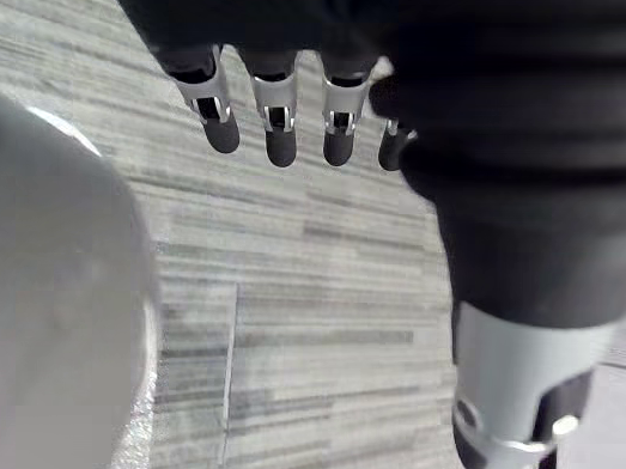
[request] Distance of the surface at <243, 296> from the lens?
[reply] 69.9 cm
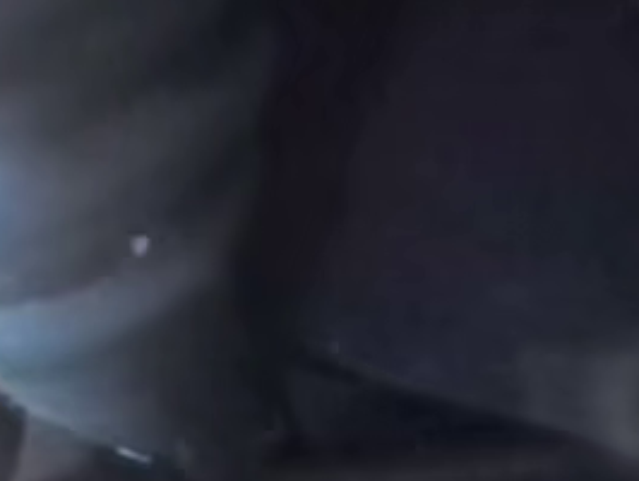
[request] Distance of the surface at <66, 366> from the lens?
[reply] 6.4 cm
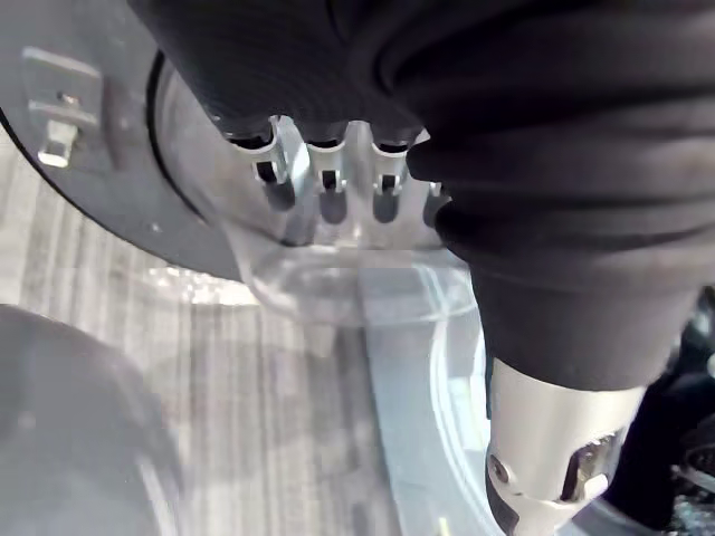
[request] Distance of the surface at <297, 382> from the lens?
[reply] 62.6 cm
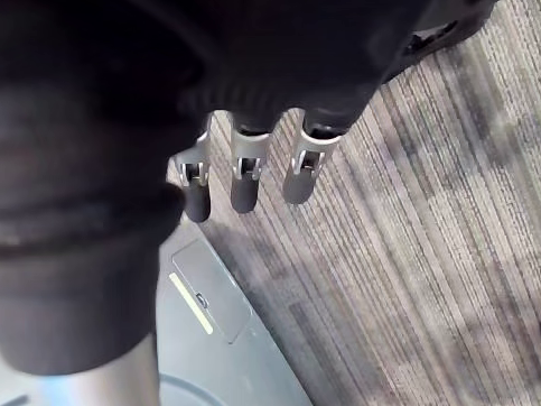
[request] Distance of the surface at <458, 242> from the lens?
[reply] 46.9 cm
